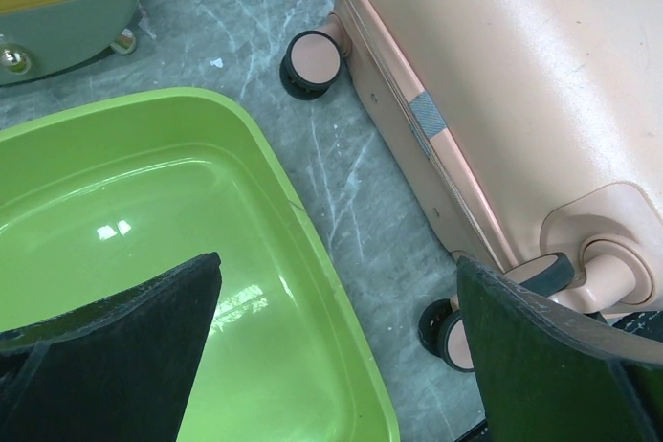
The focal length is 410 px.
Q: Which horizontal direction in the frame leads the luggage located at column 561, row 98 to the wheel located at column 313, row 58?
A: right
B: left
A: B
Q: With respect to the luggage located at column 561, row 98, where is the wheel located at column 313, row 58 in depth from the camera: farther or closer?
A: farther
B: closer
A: A
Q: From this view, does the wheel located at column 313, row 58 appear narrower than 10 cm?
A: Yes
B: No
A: A
